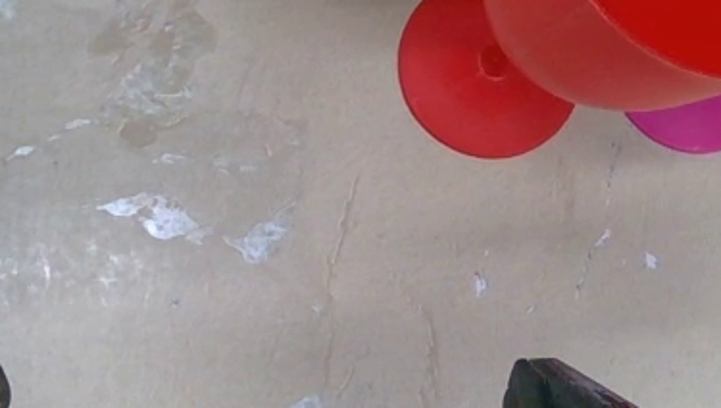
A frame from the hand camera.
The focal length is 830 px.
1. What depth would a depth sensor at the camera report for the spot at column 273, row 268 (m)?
0.317 m
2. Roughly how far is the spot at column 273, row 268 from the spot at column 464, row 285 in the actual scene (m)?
0.075 m
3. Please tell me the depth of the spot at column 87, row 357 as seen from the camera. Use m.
0.304 m
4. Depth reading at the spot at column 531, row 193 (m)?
0.334 m
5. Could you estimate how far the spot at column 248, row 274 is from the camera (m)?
0.316 m
